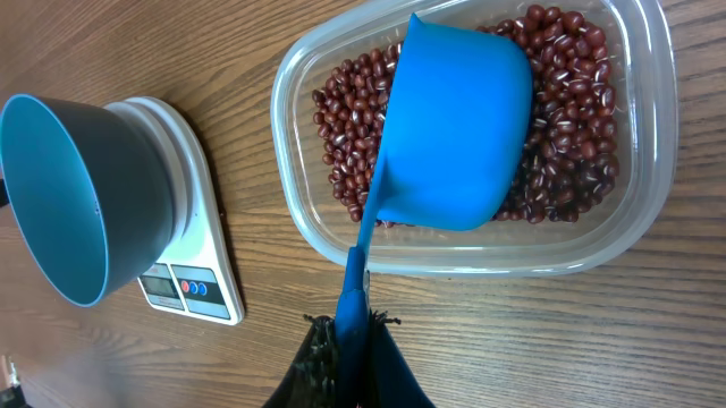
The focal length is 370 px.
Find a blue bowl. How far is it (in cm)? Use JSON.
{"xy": [109, 204], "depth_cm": 24.2}
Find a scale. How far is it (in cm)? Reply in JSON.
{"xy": [187, 282], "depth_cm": 35.8}
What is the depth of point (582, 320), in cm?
20.1
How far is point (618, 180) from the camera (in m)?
0.141
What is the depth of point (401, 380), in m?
0.062
